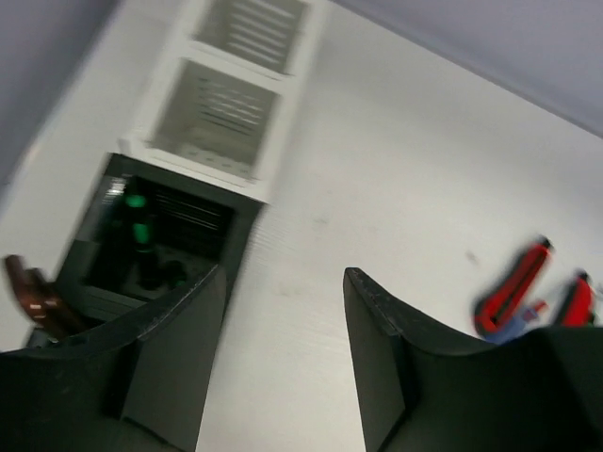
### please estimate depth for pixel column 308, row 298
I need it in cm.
38.3

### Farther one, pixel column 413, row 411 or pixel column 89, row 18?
pixel column 89, row 18

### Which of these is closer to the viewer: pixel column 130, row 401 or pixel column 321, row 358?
pixel column 130, row 401

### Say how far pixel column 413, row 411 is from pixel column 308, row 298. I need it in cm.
32.0

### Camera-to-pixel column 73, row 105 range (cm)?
36.6

